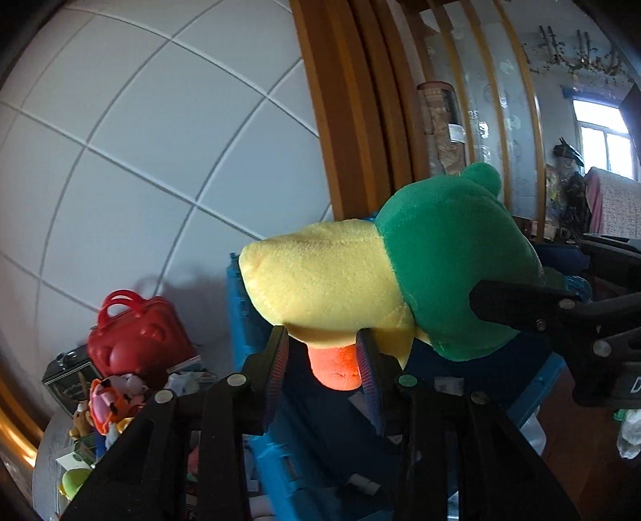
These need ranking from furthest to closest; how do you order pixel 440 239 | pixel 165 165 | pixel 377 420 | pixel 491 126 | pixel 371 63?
pixel 491 126 > pixel 371 63 > pixel 165 165 > pixel 440 239 > pixel 377 420

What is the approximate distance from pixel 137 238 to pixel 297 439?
681 mm

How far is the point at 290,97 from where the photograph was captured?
682mm

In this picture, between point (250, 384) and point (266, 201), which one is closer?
point (250, 384)

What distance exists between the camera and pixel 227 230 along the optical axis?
70.7 centimetres

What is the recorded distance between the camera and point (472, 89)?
0.89 metres

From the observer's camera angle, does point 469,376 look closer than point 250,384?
No

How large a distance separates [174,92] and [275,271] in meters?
0.76

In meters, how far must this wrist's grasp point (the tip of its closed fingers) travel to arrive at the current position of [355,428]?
0.39

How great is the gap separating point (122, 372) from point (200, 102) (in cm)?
78.1

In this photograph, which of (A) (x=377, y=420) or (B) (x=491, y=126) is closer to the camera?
(A) (x=377, y=420)

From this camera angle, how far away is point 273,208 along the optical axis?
77.2 cm

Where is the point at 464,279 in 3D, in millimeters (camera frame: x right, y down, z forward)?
(62, 4, 93)

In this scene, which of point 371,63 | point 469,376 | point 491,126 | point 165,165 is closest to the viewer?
point 469,376

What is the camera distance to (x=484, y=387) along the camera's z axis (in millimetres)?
365

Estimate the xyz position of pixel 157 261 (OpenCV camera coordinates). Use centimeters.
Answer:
(-47.3, -3.0, 60.3)

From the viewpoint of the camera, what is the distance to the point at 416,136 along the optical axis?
84.9cm

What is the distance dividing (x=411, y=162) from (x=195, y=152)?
803 millimetres

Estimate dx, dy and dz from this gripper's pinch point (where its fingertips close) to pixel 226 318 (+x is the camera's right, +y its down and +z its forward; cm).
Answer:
(-31.3, 12.0, 63.9)

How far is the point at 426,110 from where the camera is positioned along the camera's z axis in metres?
0.91

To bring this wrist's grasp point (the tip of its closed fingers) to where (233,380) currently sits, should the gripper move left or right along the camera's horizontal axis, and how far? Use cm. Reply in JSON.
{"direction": "left", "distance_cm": 2.9}

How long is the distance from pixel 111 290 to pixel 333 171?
2.585 ft

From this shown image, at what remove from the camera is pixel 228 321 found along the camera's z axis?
2.544 ft

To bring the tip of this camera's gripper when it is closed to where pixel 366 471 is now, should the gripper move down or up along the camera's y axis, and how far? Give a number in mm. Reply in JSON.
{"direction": "down", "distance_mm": 303}

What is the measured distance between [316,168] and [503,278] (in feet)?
2.69

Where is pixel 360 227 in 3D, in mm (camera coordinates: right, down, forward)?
(19, -21, 115)

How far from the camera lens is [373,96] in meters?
0.68
